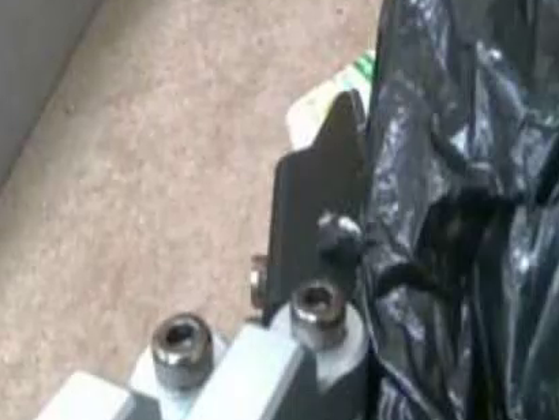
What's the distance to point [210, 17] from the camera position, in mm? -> 741 mm
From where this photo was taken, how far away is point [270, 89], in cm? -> 65.2 cm
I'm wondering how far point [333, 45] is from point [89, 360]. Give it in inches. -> 12.9 in
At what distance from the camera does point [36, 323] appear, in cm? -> 56.8 cm
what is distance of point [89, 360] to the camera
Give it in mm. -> 535 mm
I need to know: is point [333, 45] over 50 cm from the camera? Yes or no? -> yes
